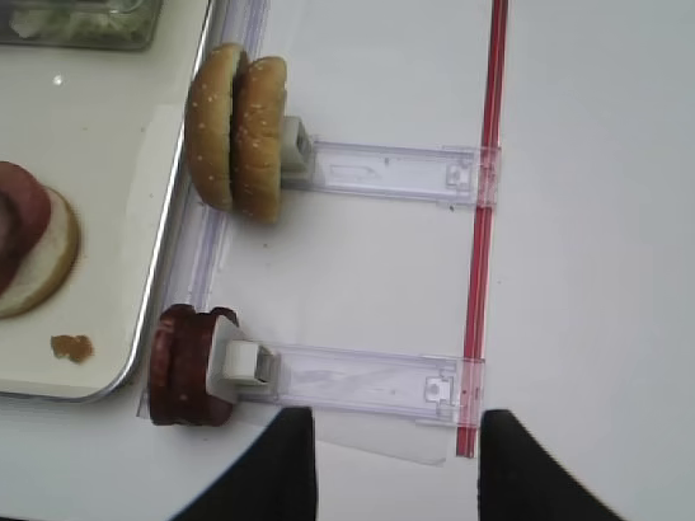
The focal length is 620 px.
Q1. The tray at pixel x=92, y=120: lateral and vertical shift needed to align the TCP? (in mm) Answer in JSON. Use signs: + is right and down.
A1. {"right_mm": -194, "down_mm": -25}

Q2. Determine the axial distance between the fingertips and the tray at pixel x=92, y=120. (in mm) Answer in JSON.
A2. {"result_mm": 314}

